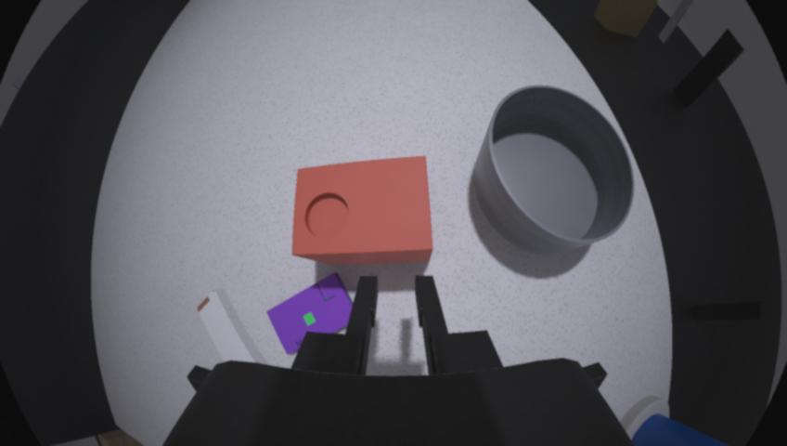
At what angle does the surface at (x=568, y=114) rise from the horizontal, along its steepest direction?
Approximately 90 deg
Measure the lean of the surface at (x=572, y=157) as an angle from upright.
Approximately 90 deg
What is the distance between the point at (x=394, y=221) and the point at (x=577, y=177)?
Approximately 0.188 m
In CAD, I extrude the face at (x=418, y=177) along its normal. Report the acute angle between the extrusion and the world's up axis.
Approximately 0 deg
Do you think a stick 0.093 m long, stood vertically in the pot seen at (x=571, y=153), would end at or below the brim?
No
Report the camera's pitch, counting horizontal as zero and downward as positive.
Approximately 75 deg
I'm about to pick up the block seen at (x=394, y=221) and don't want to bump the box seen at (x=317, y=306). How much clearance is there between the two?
Approximately 0.007 m
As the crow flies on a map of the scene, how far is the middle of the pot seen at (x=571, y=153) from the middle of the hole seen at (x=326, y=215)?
Approximately 0.174 m
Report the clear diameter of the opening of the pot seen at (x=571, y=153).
Approximately 0.126 m
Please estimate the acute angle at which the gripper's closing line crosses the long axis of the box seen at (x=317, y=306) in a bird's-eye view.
Approximately 30 deg
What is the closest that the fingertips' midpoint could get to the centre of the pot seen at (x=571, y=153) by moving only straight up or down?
Approximately 0.150 m
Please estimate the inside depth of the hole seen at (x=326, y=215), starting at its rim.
Approximately 0.006 m
